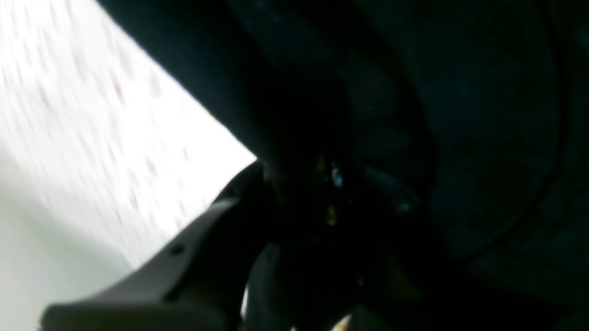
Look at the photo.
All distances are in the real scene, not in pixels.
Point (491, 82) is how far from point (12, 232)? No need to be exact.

about 74cm

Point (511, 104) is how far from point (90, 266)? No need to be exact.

about 62cm

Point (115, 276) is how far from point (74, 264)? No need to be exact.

about 8cm

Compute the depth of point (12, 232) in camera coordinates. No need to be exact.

about 46cm

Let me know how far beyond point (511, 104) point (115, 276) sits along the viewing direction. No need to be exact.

about 37cm

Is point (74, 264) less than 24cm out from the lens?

no

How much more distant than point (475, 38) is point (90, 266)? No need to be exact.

about 38cm

